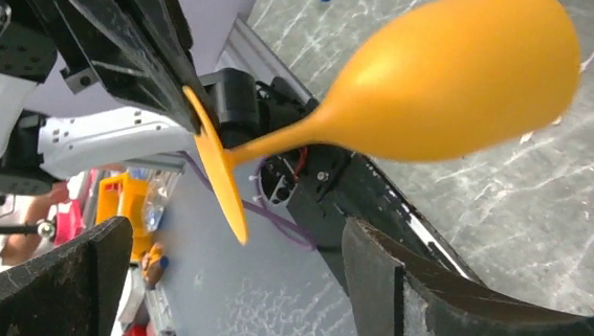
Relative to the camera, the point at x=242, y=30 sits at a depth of 0.75 m.
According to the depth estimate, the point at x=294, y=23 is 0.64 m from the camera.
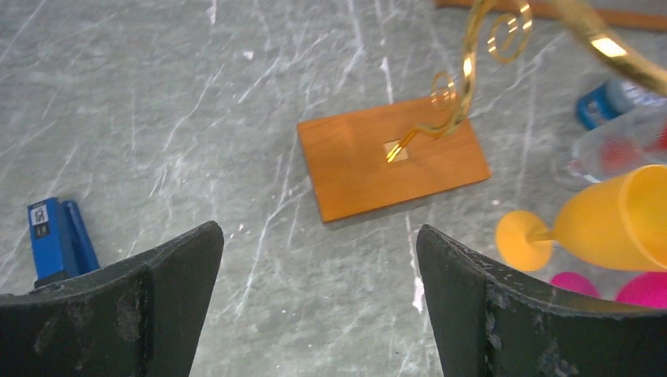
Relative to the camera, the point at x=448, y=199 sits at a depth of 0.41 m.
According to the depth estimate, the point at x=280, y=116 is 0.41 m from the camera.
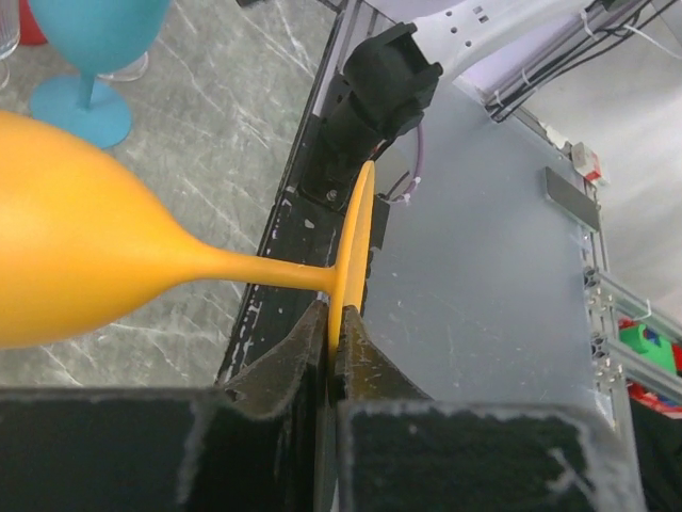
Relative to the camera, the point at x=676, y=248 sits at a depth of 1.35 m.
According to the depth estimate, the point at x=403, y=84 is 0.41 m from the camera.
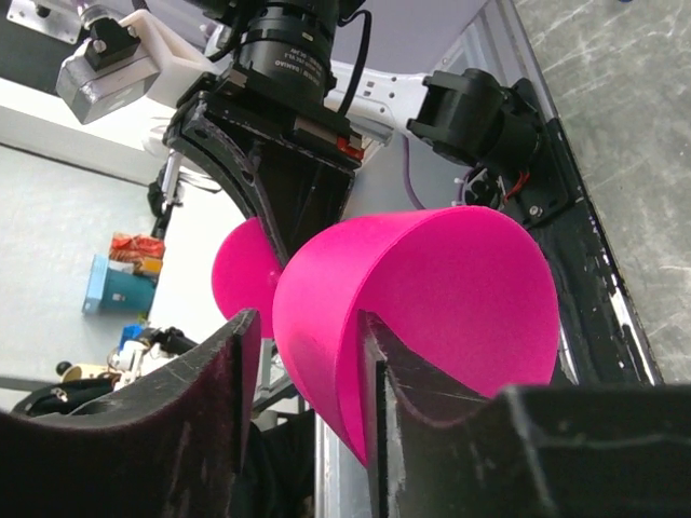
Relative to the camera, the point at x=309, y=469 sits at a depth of 1.07 m.
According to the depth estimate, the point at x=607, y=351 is 0.41 m from the camera.
